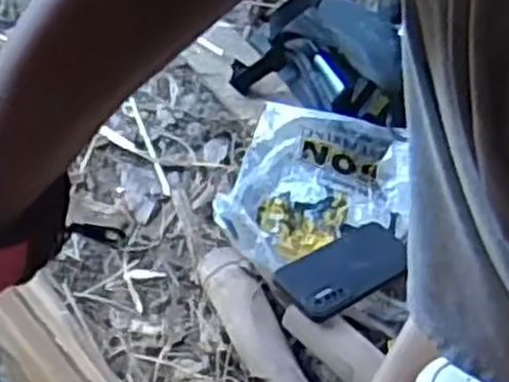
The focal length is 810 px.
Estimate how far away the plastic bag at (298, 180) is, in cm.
92.7
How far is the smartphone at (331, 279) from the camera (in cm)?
87.1
